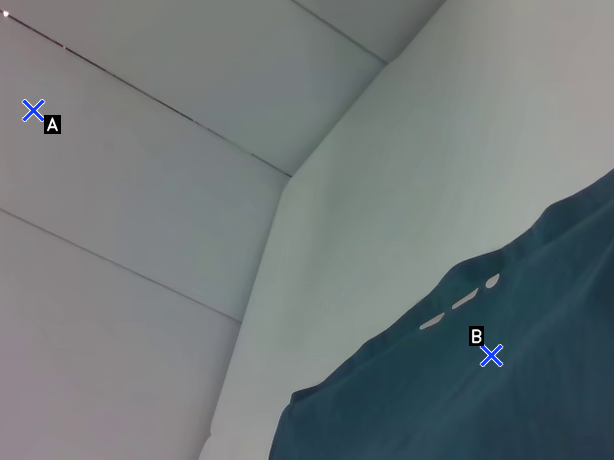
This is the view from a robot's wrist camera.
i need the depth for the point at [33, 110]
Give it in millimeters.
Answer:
about 1096 millimetres
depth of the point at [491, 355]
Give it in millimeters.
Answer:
about 430 millimetres
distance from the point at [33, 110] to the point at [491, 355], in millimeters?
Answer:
about 965 millimetres
